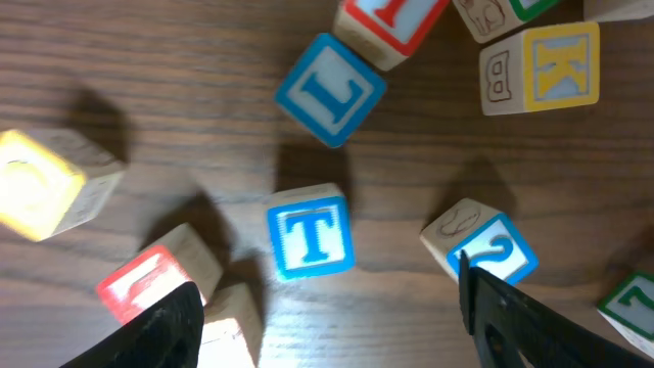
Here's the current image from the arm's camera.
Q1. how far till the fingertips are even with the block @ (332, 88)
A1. 0.050 metres

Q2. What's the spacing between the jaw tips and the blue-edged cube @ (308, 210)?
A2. 0.039 metres

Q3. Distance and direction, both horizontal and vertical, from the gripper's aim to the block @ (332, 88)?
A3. Right: 0.003 metres; up: 0.052 metres

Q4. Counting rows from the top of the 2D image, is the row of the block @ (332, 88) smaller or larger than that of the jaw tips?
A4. Smaller

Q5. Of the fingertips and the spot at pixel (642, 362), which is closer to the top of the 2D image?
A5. The fingertips

